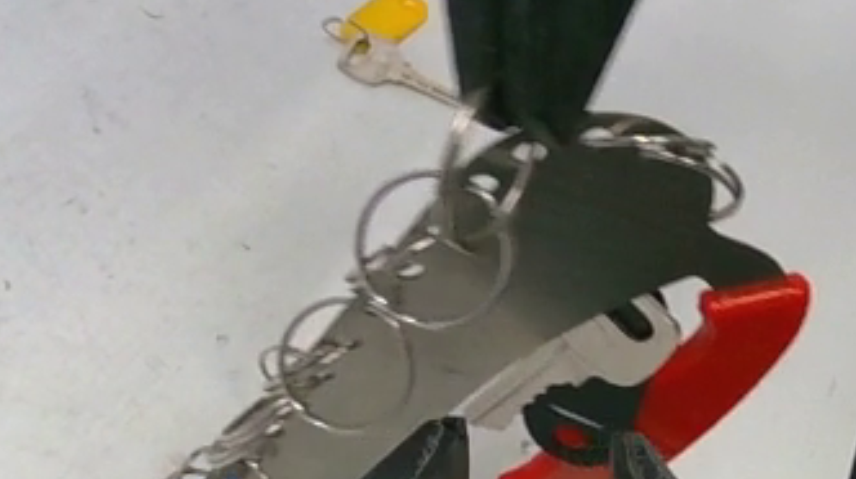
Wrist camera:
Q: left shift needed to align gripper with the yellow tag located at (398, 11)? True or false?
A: true
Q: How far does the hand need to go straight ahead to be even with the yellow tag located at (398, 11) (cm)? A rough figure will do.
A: About 29 cm.
